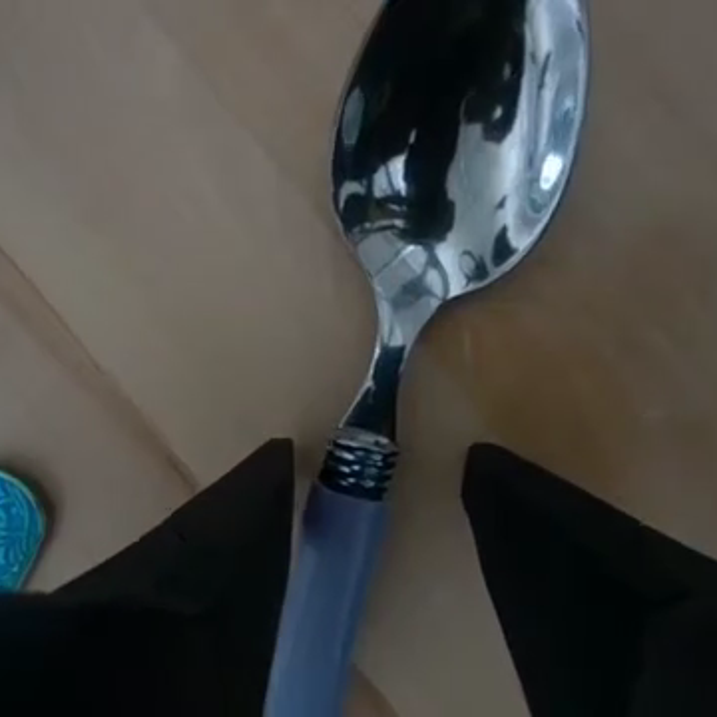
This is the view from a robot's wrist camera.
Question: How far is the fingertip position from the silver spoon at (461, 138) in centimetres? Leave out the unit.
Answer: 5.5

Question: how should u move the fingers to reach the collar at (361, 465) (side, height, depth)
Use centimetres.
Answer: left 0.6, up 0.5, back 0.5

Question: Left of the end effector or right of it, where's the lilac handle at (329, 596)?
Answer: left

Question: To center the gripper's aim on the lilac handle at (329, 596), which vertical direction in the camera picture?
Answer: down

